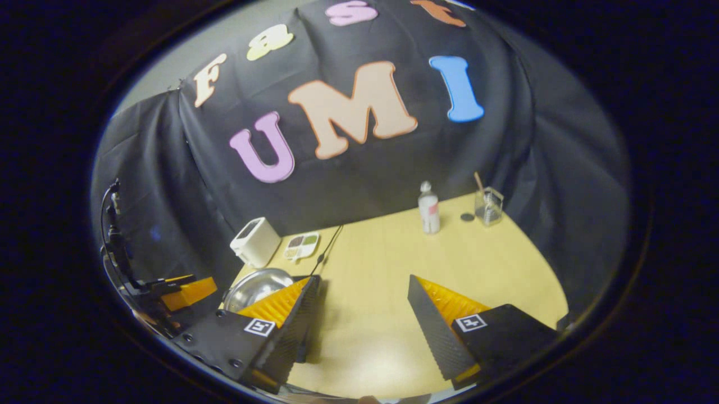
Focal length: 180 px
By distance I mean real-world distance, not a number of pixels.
### Calculate the distance from the point at (289,160) to the point at (392,168). A rough figure will do. Write numbers in words.
Three hundred seventy-two millimetres

### Is there a pot in this image?
Yep

